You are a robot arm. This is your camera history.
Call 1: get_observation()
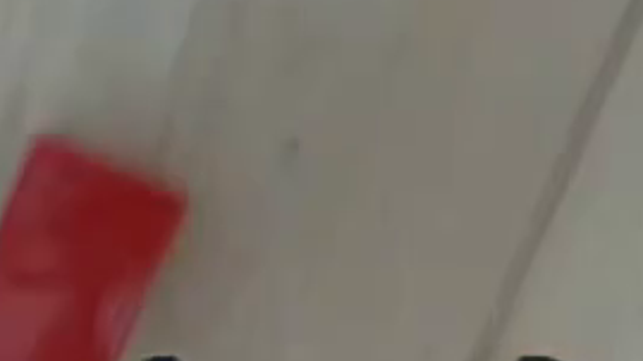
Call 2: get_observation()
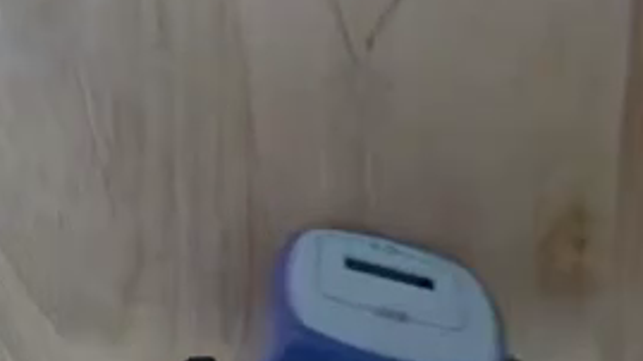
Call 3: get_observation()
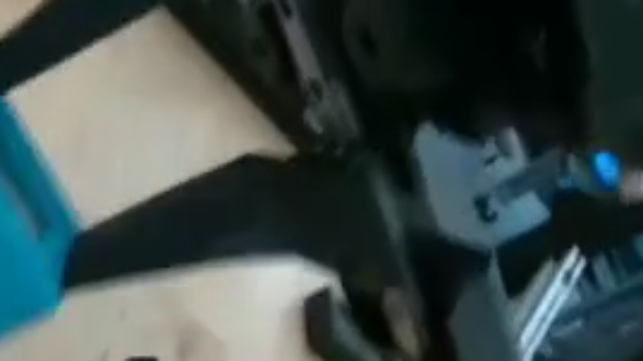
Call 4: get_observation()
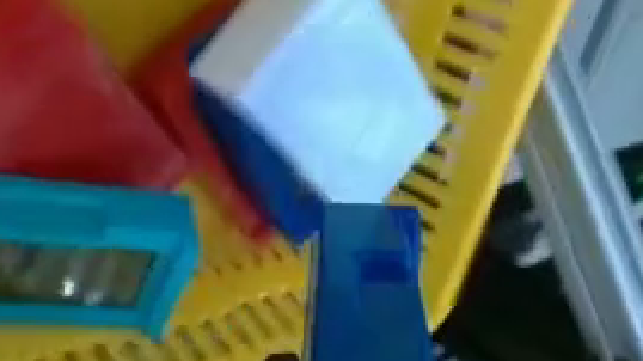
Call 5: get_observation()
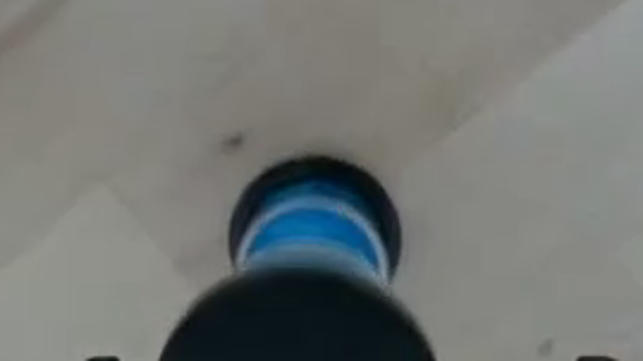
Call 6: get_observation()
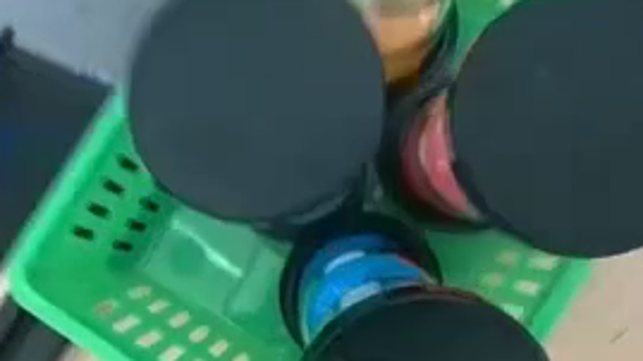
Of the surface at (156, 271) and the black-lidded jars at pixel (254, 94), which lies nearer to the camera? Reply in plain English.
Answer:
The black-lidded jars at pixel (254, 94) are closer to the camera.
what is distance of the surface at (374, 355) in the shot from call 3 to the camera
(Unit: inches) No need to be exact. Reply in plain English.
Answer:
The camera is 16 inches from the surface at (374, 355) in the shot from call 3.
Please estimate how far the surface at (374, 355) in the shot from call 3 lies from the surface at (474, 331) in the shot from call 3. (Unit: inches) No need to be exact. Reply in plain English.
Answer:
Somewhere around 9 inches.
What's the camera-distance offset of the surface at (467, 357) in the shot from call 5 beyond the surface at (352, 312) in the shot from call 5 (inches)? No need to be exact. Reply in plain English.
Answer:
by 4 inches
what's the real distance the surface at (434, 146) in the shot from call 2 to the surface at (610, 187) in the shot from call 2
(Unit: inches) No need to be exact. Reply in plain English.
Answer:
Close to 1 inch.
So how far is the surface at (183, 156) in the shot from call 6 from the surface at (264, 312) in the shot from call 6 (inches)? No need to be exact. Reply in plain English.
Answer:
Around 4 inches, point to point.
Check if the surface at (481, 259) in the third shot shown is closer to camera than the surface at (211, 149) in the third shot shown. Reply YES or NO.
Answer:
YES
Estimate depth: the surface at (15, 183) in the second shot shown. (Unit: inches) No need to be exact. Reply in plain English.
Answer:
4 inches from the camera.
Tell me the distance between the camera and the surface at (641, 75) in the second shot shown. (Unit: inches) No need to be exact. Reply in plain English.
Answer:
It's roughly 4 inches from the lens.
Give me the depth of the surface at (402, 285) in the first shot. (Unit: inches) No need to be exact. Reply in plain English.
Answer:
Roughly 7 inches.
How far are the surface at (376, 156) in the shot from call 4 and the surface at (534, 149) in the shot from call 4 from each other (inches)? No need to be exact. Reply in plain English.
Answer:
That's roughly 3 inches.
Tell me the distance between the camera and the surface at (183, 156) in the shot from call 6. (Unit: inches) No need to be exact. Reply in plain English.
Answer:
Depth: 5 inches.
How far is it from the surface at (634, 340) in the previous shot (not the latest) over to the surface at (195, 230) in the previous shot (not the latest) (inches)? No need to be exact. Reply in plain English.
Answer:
Somewhere around 5 inches.
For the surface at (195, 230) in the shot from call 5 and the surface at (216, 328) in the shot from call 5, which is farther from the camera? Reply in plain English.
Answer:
The surface at (195, 230) in the shot from call 5 is deeper.
